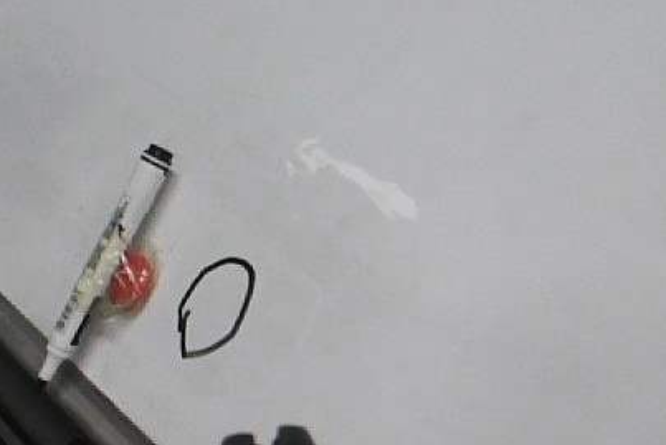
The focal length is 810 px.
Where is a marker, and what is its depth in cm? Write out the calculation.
Location: (147, 181)
Edge pixels: (44, 381), (162, 149)
Size in the image = sqrt((162 - 44)^2 + (381 - 149)^2) = 260 px
Actual size ≈ 12.9 cm
Depth = focal length * actual size / size in the image = 810 * 12.9 / 260 = 40.2 cm
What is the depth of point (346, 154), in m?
0.354
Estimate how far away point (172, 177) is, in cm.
41.0
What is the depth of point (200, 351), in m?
0.380
